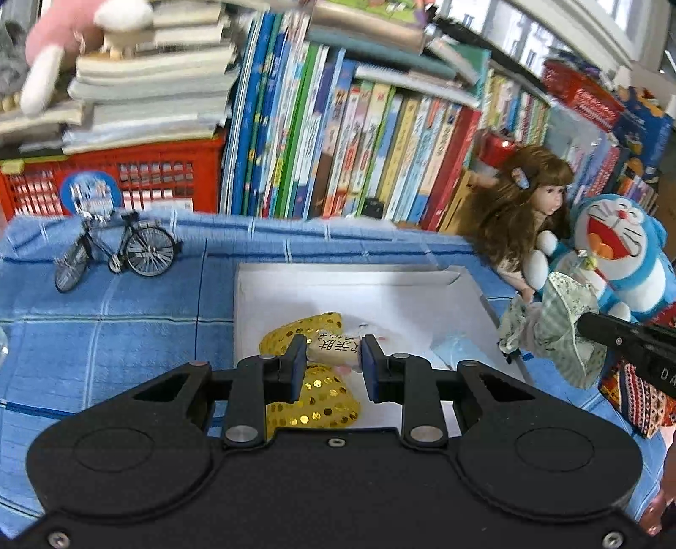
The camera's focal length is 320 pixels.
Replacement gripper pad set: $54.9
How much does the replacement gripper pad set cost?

The replacement gripper pad set costs $54.9.

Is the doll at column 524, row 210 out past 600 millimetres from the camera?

No

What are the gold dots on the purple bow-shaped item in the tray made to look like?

The bow-shaped item is yellow, not purple.

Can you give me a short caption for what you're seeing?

A robot gripper holds a small packet above a white tray on a cloth-covered table, with books and toys behind it.

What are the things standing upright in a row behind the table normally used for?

They are books, which are normally used for reading.

